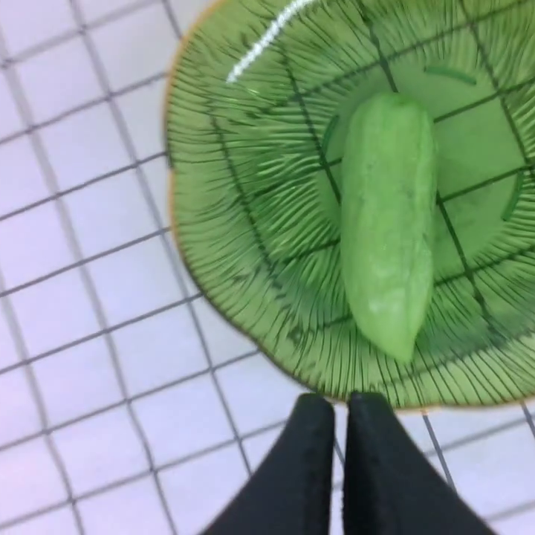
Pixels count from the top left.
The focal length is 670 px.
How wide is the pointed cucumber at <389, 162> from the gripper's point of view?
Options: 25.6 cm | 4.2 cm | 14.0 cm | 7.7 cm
4.2 cm
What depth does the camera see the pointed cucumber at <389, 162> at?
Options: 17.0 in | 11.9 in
11.9 in
